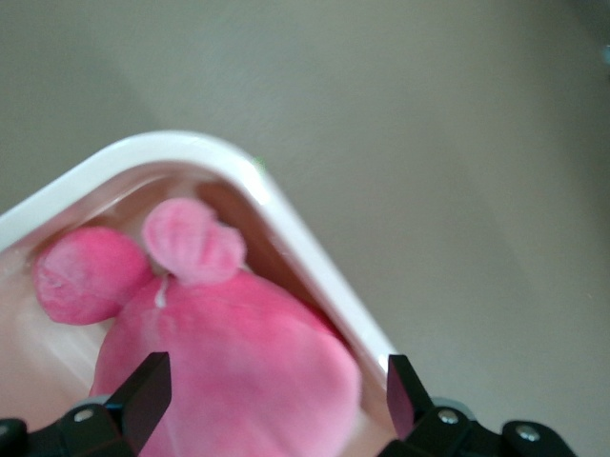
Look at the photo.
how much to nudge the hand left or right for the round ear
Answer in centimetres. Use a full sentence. For the fingers to line up with the round ear, the hand should shift 5.7 cm left.
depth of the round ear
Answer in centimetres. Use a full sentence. The range from the camera to the round ear is 21.6 cm.
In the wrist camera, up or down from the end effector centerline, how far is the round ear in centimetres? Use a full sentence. In the wrist view, the vertical jog that puts the tool tip in line with the round ear is 4.8 cm up.
